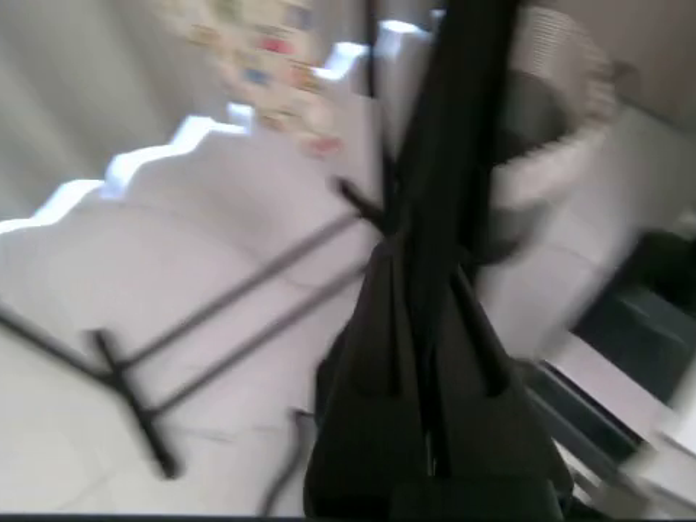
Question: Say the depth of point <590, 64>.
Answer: The depth is 35.1 inches.

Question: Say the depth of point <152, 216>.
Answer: The depth is 51.0 inches.

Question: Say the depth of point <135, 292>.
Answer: The depth is 46.4 inches.

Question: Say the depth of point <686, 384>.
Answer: The depth is 21.1 inches.

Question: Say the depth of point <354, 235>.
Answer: The depth is 48.5 inches.

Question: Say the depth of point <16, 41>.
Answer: The depth is 39.0 inches.

